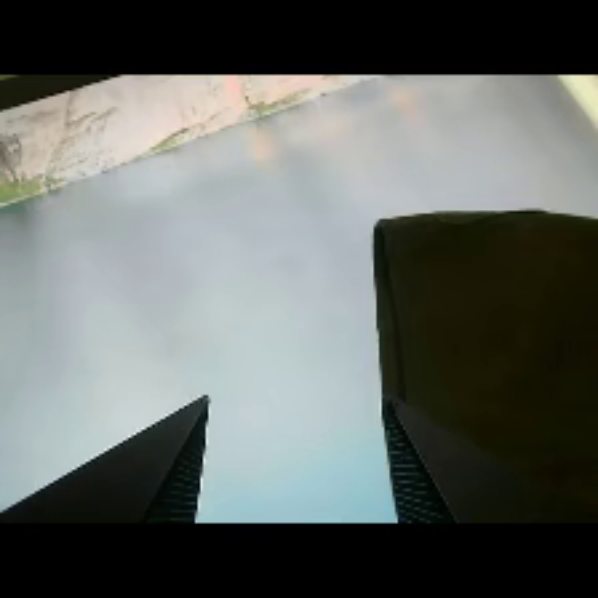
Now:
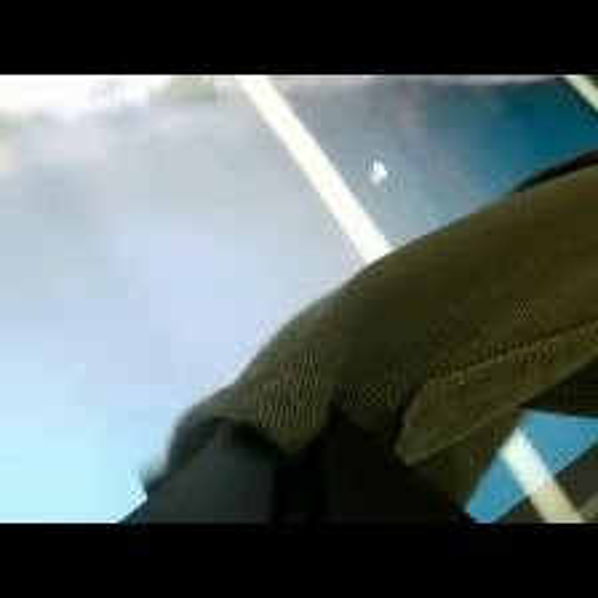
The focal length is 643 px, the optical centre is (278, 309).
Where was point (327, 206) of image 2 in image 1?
out of view
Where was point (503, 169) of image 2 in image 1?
out of view
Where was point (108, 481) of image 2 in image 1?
out of view
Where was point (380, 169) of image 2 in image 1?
out of view
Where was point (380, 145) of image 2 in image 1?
out of view
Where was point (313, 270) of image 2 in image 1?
out of view
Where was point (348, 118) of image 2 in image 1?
out of view
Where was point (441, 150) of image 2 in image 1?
out of view
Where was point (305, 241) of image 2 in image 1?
out of view
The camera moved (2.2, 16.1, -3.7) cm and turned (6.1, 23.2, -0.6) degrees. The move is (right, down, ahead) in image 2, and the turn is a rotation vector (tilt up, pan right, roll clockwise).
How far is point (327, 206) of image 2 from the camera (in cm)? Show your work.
In image 1: out of view, so can't triangulate
Depth by eye ≈ 65.9 cm
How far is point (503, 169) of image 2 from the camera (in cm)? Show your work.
In image 1: out of view, so can't triangulate
Depth by eye ≈ 75.7 cm
